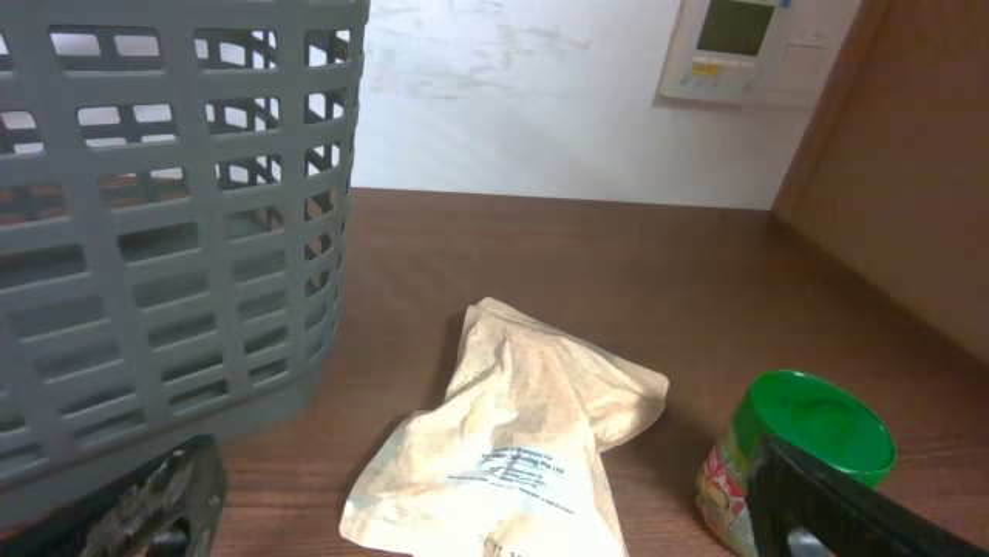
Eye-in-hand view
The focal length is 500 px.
**Turning the picture 90 degrees clockwise into portrait, which half would hold the basket at (180,99), the top or bottom?**
top

**Sweeping your eyes across the image from left to right, which do you reach first, the green-lidded jar at (795,407) or the white pouch at (482,485)?**
the white pouch

**A puck slides from the basket at (180,99) horizontally toward the right border of the image. Will it go over the image's central vertical line?**
yes

